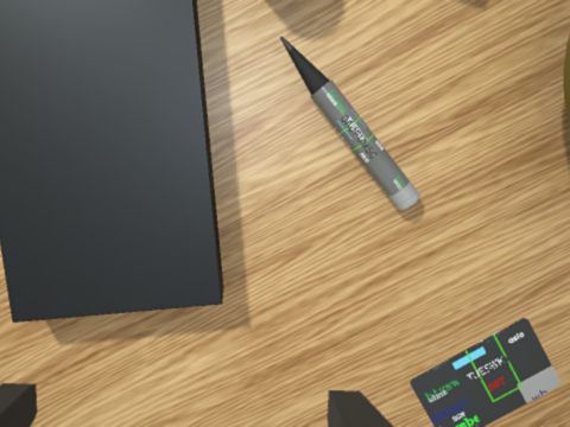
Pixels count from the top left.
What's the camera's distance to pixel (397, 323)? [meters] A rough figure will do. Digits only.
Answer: 0.31
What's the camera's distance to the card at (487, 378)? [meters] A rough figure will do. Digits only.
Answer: 0.32
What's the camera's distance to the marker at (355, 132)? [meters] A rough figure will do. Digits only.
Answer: 0.27
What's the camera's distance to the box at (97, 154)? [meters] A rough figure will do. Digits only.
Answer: 0.24
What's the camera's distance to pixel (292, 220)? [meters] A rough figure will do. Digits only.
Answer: 0.29
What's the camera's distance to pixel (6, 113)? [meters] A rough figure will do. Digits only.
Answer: 0.23
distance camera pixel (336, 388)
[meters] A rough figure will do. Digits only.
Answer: 0.31
